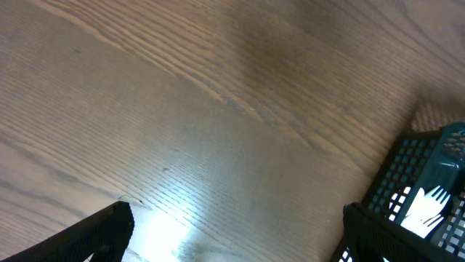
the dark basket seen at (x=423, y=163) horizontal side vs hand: right
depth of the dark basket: 10 inches
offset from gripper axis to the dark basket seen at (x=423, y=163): 8 inches to the right, 3 inches down
